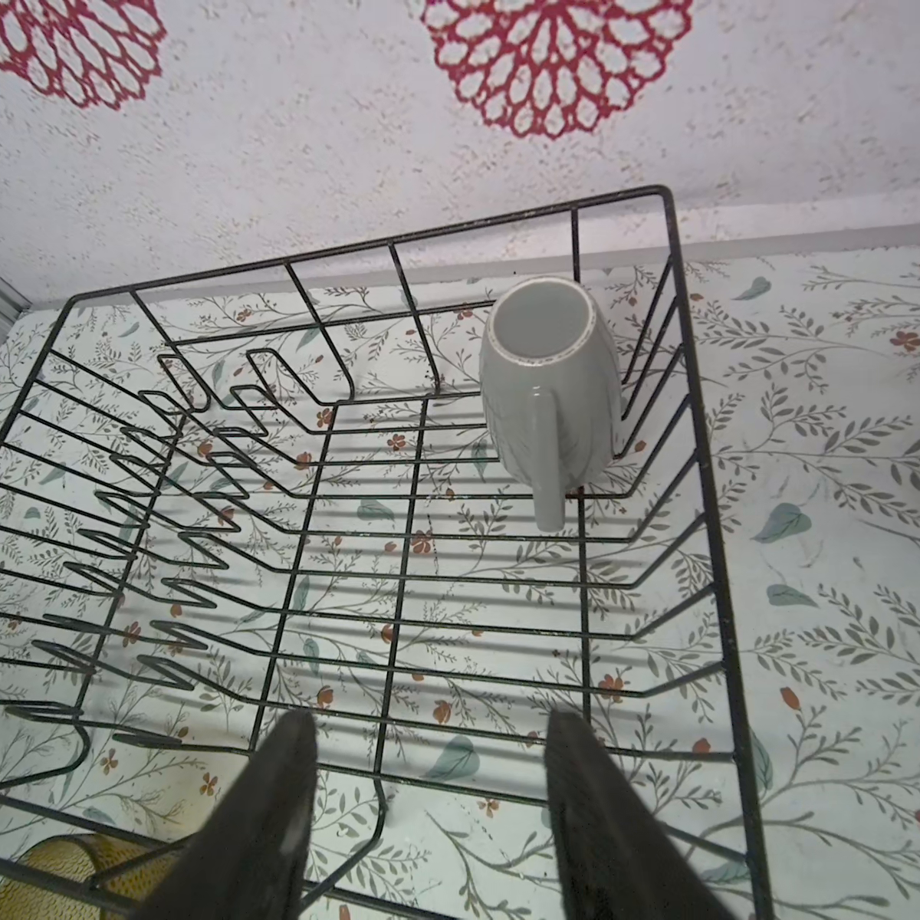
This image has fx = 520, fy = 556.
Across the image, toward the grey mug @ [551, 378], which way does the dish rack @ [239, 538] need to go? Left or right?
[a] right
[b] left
a
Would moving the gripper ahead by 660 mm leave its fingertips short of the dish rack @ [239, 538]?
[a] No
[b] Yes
a
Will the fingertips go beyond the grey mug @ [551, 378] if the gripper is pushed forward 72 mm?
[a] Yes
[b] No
b
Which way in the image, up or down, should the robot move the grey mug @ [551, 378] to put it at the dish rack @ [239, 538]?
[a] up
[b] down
b
